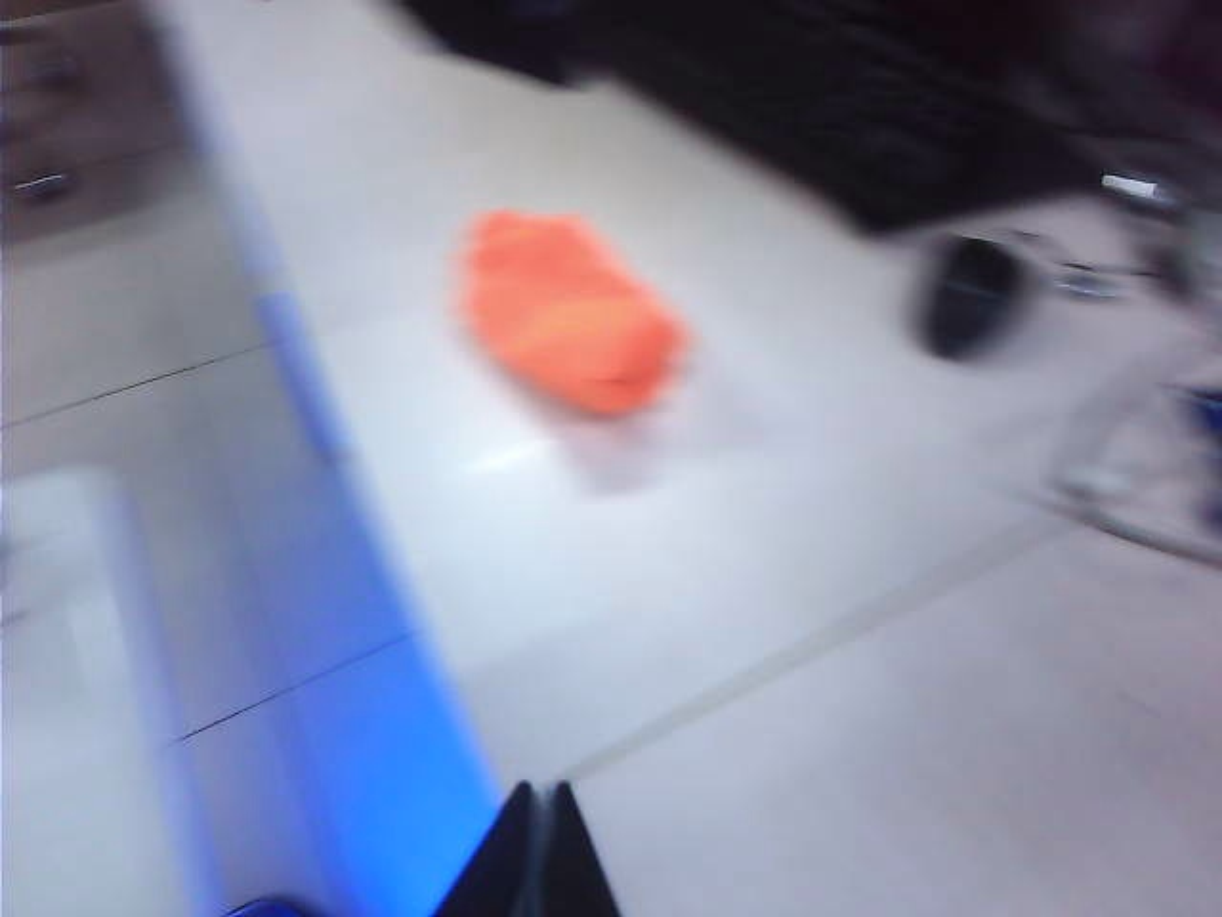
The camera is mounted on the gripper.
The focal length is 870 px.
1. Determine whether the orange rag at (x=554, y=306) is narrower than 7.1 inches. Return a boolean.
True
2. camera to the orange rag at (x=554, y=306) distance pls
Roughly 503 millimeters.
